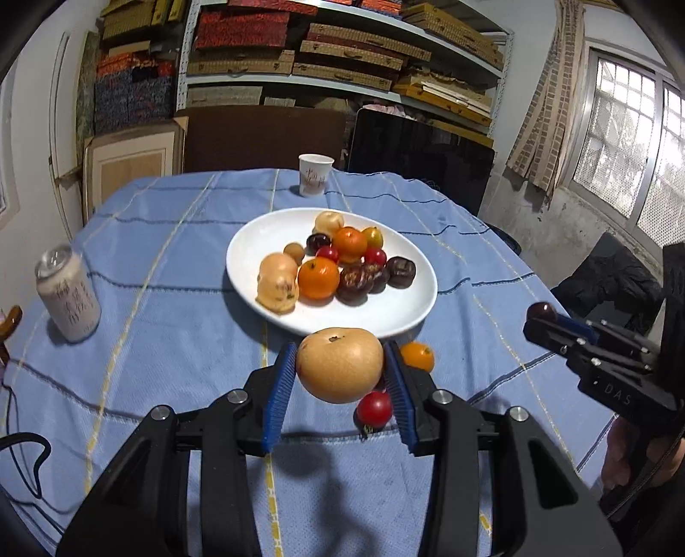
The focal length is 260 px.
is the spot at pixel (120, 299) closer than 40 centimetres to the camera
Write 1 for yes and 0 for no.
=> 1
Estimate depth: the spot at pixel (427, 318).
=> Approximately 31 centimetres.
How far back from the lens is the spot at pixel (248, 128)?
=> That's 109 centimetres.
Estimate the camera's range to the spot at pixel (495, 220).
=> I'd say 157 centimetres.
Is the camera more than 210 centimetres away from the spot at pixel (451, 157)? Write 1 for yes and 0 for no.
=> 0
